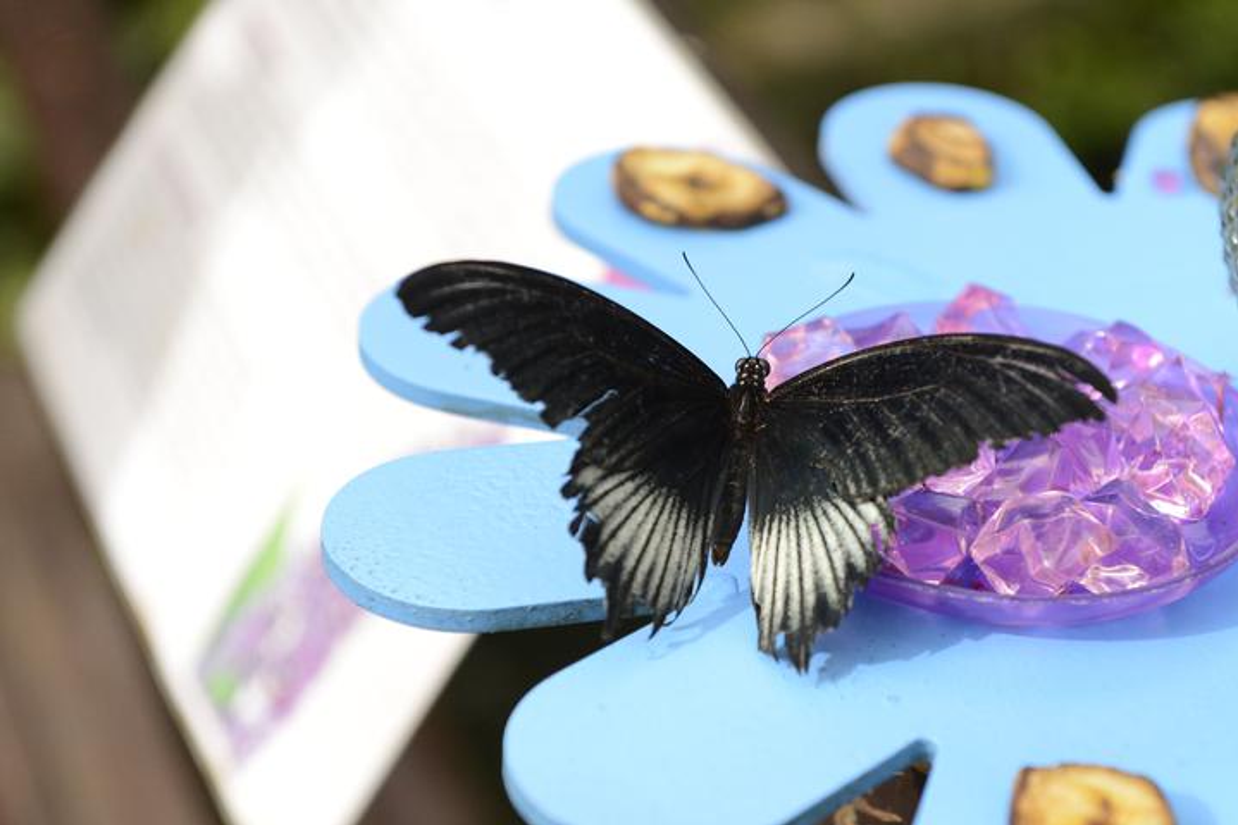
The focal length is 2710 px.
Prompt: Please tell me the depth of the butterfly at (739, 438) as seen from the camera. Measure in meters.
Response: 0.475 meters, roughly.

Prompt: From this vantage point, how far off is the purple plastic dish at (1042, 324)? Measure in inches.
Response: I'd estimate 20.9 inches.

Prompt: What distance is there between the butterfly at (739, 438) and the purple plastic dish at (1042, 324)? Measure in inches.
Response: Best guess: 3.3 inches.

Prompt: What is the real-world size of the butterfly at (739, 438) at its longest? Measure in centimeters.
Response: I'd put the butterfly at (739, 438) at 11.9 centimeters.

